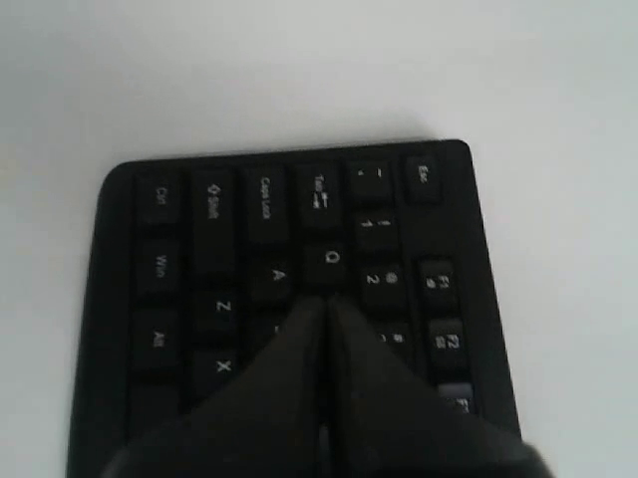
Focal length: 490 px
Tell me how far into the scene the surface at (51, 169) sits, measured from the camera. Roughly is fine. about 0.20m
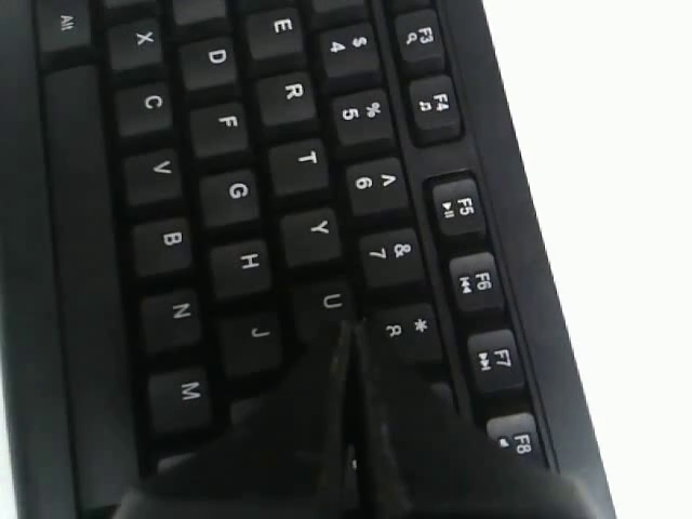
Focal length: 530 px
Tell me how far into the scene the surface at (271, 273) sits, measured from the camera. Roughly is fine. about 0.13m
